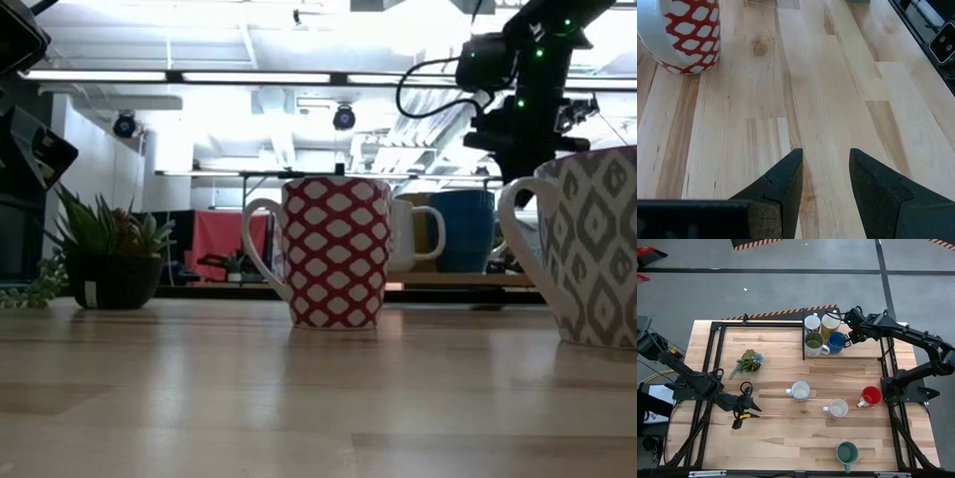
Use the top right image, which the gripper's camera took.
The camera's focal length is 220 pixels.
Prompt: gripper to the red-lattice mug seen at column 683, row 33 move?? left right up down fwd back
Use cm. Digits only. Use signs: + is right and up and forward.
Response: [-11.8, +6.4, +9.8]

